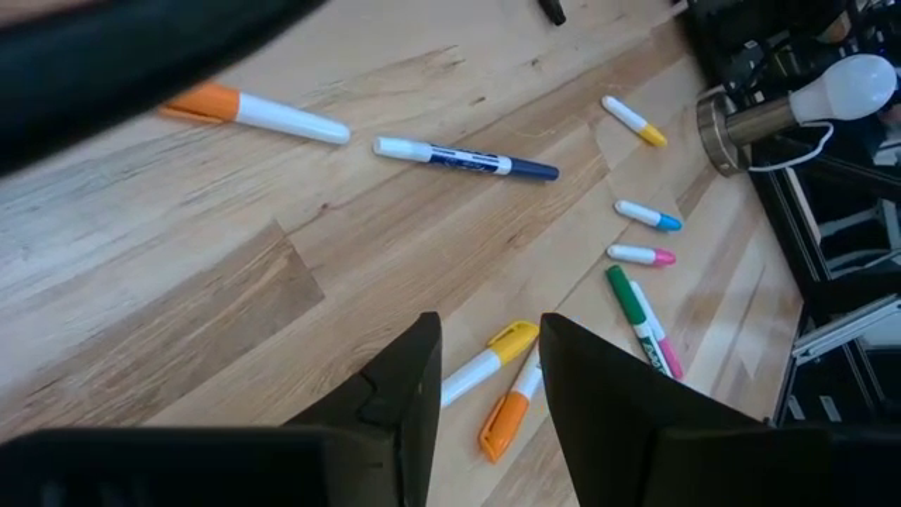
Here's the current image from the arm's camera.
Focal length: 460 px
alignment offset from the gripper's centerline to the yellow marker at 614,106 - 0.125 m right, 0.045 m up
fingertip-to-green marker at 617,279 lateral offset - 0.109 m right
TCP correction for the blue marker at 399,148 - 0.039 m left, 0.028 m up
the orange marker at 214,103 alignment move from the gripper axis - 0.107 m left, 0.052 m up
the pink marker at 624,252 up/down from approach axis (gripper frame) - 0.059 m down
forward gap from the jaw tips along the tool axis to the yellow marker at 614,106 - 0.311 m
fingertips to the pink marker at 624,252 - 0.266 m
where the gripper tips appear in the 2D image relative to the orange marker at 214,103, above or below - below
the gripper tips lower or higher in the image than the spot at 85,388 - higher
